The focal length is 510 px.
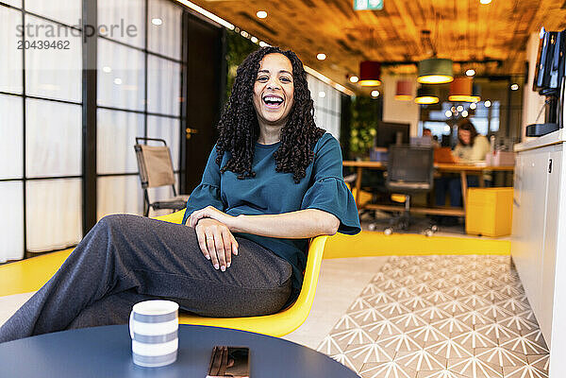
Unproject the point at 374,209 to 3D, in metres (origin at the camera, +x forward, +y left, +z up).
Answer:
(6.81, -1.22, -0.27)

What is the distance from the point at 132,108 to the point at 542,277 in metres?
4.01

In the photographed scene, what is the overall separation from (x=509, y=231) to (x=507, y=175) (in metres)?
2.76

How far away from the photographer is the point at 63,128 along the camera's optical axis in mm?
4180

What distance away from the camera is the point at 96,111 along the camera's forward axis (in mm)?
4477

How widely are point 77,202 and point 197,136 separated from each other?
7.17 feet

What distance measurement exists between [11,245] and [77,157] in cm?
92

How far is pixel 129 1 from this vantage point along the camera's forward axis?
487 cm

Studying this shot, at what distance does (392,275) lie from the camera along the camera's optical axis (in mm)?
3822

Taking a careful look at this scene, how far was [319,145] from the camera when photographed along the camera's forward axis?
5.27 feet

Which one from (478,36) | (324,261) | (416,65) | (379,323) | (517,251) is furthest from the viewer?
(416,65)

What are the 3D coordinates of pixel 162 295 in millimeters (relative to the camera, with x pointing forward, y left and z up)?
(1277, 299, -264)

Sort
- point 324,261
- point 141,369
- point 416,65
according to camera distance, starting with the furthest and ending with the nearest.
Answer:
point 416,65 > point 324,261 > point 141,369

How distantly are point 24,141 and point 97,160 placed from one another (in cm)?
81

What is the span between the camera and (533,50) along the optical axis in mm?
7078

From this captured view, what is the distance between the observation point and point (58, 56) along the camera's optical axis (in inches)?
161

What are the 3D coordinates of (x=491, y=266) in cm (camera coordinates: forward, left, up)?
(427, -173, -64)

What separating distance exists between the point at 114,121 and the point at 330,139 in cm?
363

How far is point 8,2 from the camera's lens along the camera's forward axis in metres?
3.58

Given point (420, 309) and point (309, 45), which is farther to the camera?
point (309, 45)

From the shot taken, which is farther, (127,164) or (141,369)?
(127,164)

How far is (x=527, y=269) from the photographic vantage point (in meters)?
2.84

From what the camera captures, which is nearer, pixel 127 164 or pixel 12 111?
pixel 12 111
